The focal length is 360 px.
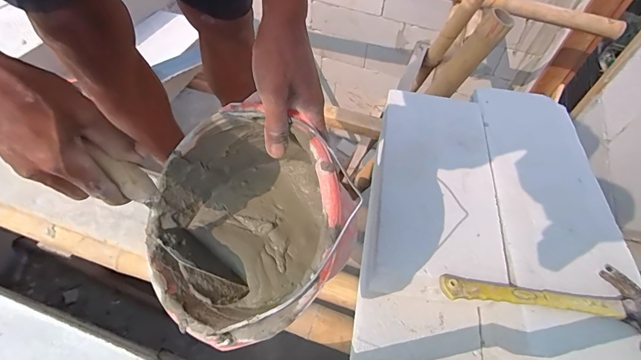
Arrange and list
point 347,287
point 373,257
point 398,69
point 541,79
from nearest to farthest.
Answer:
1. point 373,257
2. point 347,287
3. point 541,79
4. point 398,69

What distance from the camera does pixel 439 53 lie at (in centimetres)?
115.3

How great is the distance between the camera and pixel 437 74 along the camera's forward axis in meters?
1.186

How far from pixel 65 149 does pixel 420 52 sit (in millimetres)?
1080

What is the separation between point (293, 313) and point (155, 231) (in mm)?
168

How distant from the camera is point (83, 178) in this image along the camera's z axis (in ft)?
1.002

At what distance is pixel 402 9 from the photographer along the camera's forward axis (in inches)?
77.03

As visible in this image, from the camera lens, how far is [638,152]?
0.958 metres

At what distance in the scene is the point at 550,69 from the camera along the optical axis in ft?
5.686

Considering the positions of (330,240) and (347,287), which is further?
(347,287)

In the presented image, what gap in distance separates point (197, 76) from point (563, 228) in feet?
3.323

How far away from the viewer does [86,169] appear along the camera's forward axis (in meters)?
0.301

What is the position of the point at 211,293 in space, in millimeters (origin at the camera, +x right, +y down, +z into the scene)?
(-124, 131, 416)

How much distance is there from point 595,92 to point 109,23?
1.478m

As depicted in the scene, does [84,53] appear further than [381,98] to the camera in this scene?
No

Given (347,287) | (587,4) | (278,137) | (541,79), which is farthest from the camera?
(541,79)

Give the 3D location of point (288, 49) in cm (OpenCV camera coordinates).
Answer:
(-2.8, -11.6, 31.7)

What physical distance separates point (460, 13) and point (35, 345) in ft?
3.934

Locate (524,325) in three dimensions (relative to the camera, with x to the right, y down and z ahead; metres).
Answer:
(0.281, 0.200, 0.483)

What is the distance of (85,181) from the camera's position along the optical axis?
0.308 meters

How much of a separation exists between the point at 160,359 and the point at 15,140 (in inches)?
16.94

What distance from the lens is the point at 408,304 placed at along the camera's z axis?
0.586 m
